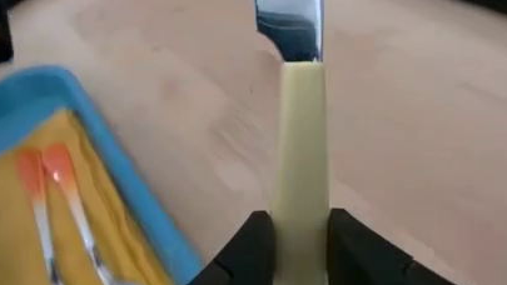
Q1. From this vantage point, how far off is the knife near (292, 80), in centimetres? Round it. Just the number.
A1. 10

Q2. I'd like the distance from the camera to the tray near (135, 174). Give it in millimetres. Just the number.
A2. 246

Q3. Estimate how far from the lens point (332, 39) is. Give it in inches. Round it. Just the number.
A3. 12

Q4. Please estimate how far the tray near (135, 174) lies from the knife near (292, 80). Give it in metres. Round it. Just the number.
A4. 0.17

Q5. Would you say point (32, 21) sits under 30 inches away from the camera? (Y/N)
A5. Y

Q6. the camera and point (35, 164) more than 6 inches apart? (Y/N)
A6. Y

